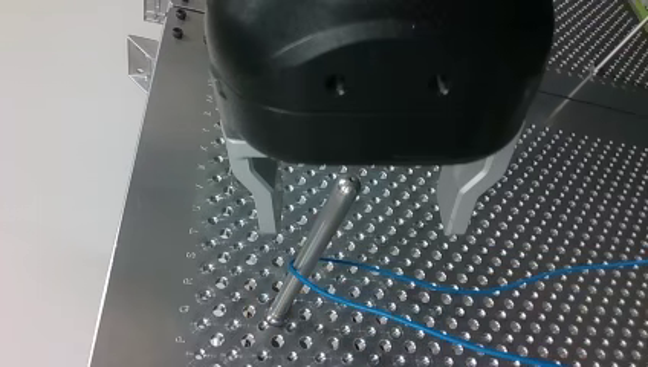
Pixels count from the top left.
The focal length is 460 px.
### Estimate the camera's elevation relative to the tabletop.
around 12.3 inches

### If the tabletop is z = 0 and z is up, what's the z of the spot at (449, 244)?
around 0.0 inches

